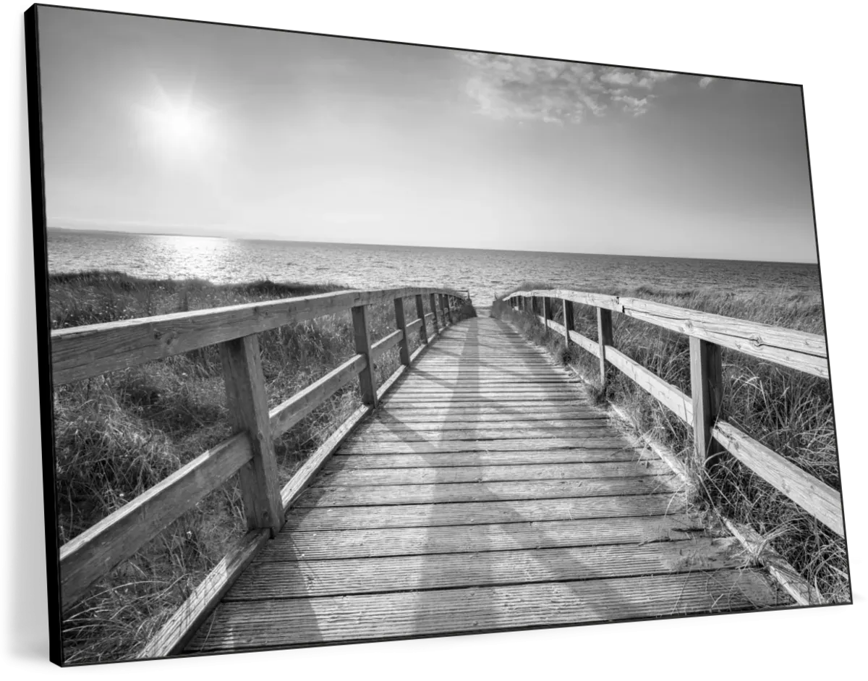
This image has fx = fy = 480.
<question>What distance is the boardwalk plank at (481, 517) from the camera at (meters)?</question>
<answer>1.677</answer>
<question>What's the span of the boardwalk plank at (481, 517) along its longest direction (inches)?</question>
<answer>57.1</answer>
